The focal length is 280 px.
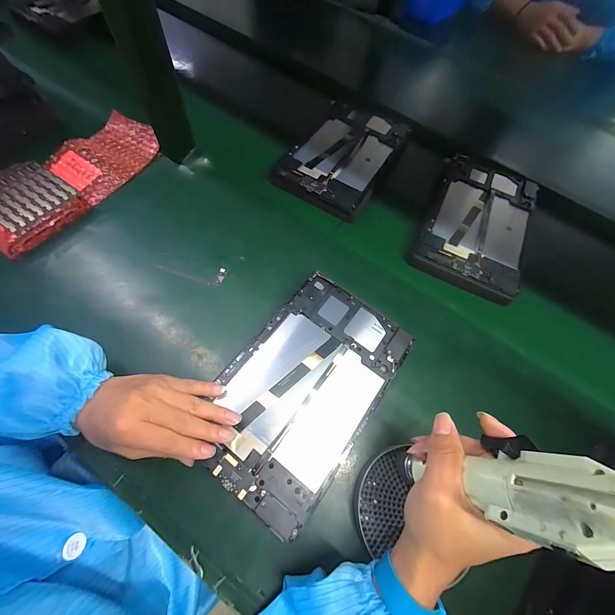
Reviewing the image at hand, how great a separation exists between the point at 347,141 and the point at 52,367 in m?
0.500

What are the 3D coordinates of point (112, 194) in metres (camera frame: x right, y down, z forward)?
(-0.286, -0.165, 0.417)

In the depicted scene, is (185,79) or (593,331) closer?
(593,331)

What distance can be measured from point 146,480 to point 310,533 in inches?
6.64

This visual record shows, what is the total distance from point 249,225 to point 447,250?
28.7 centimetres

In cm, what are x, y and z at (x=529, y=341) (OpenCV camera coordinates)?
(29.7, 4.5, 37.9)

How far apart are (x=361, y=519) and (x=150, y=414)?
22.0 centimetres

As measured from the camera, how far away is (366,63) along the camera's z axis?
2.362 feet

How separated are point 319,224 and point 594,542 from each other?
0.398 m

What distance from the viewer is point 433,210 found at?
0.436 metres

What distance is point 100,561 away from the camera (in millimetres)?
277

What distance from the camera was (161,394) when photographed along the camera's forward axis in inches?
10.30

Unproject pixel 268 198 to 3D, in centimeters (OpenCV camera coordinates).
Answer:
(-6.0, -16.8, 43.8)

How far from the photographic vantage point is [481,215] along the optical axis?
44.0cm

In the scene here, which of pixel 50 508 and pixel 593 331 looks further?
pixel 593 331

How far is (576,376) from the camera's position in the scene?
14.04 inches

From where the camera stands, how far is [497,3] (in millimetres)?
709

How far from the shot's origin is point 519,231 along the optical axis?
17.01 inches

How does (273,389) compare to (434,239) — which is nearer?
(273,389)

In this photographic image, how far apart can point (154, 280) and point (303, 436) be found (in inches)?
10.51

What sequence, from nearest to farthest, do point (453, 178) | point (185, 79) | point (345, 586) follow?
point (345, 586) → point (453, 178) → point (185, 79)

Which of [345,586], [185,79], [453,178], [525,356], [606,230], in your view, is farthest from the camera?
[185,79]

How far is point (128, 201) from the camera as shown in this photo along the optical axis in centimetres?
41.6
